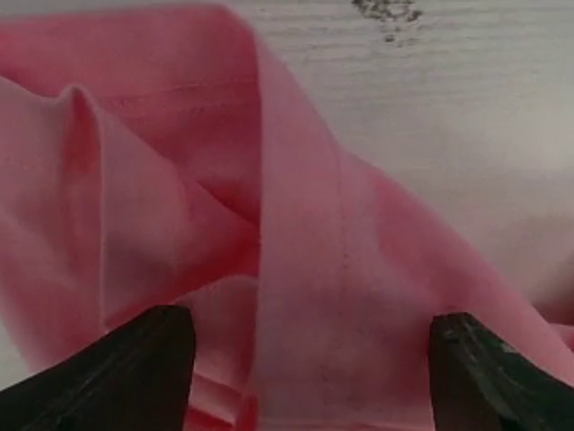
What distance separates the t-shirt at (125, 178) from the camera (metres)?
0.141 metres.

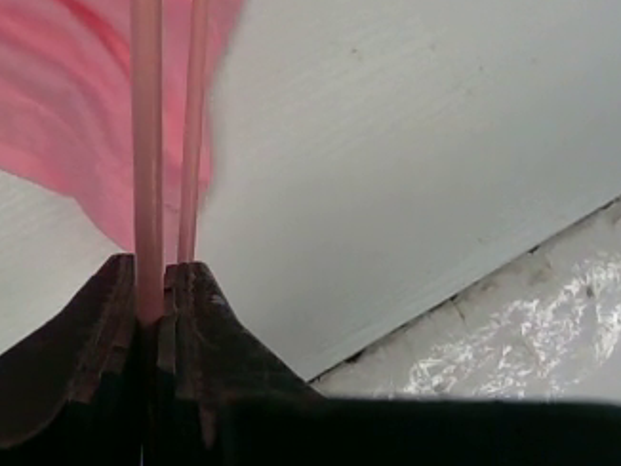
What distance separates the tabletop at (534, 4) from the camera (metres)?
0.335 metres.

